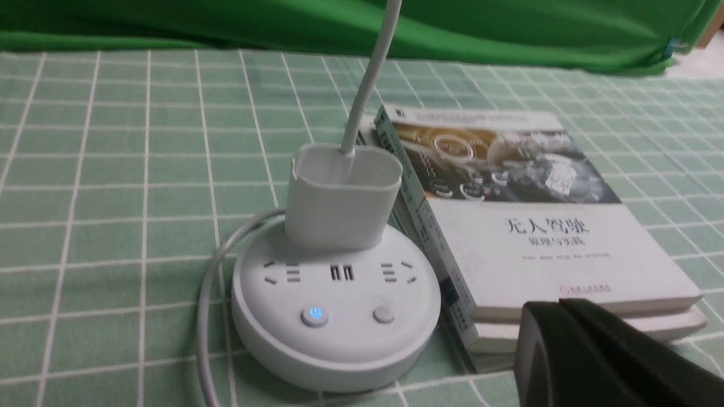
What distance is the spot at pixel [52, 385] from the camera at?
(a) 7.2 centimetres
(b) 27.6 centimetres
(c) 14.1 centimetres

b

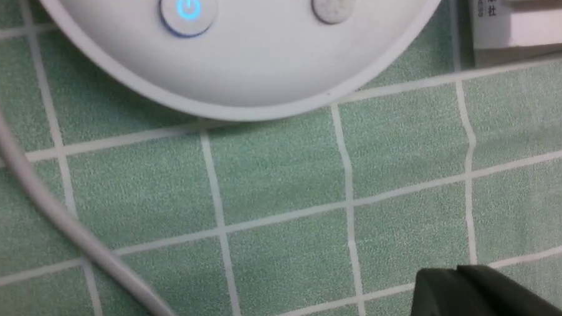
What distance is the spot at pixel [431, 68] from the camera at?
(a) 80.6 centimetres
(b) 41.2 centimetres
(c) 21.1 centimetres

c

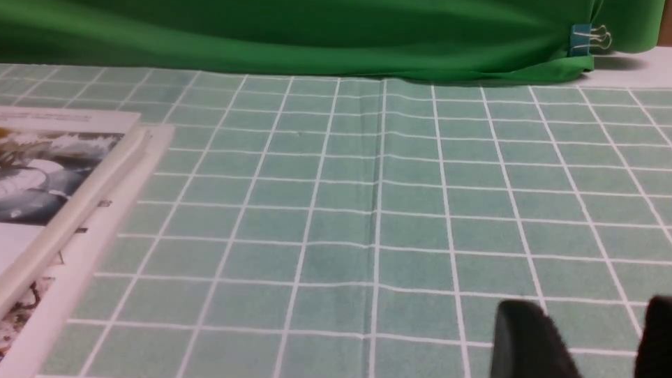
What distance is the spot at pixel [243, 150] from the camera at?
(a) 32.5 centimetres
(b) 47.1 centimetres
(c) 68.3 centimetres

b

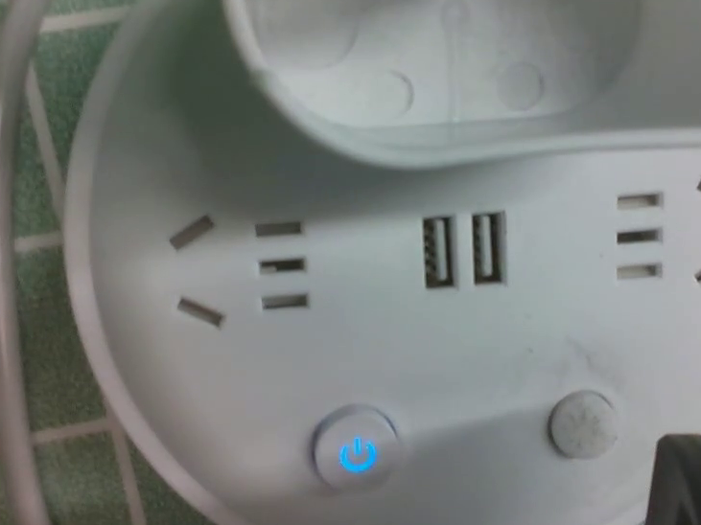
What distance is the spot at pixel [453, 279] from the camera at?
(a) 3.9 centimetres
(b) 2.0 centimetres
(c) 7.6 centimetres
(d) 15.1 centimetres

d

